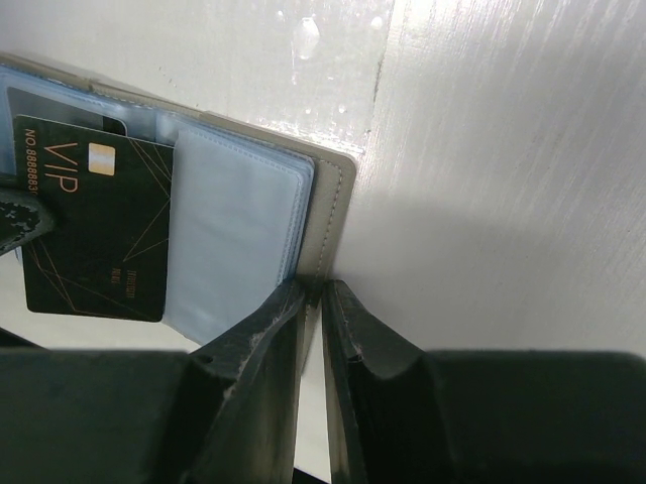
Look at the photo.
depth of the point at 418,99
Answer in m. 0.113
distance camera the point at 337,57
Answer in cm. 11.5
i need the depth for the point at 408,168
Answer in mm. 121
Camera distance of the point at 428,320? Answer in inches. 5.5
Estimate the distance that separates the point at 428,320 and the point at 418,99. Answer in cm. 7.5
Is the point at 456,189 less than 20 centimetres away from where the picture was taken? Yes
